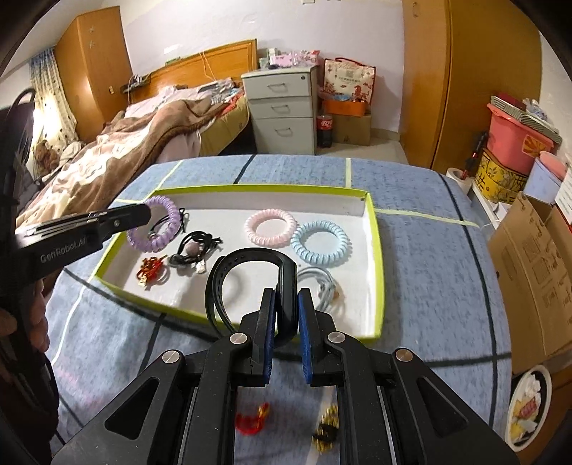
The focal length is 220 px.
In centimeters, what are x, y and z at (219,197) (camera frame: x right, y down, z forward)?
(-7.8, -5.1, 25.3)

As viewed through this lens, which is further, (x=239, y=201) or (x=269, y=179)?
(x=269, y=179)

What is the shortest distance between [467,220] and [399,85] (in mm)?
1519

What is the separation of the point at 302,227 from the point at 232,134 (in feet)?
3.494

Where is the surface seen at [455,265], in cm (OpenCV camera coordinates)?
(17.2, 2.5, 17.2)

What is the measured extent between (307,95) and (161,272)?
46.23 inches

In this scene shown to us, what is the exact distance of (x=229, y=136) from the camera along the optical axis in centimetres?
105.3

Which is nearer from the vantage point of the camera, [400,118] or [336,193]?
[336,193]

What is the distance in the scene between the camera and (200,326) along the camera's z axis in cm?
16.5

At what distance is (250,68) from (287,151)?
0.719m

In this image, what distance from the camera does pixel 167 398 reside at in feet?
0.140

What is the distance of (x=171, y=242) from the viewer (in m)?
0.233

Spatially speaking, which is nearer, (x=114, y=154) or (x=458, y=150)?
(x=458, y=150)

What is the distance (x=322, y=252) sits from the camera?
20.1 cm

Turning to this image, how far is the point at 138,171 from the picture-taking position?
0.565 meters

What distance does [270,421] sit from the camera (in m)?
0.113

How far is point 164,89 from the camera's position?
4.616 ft
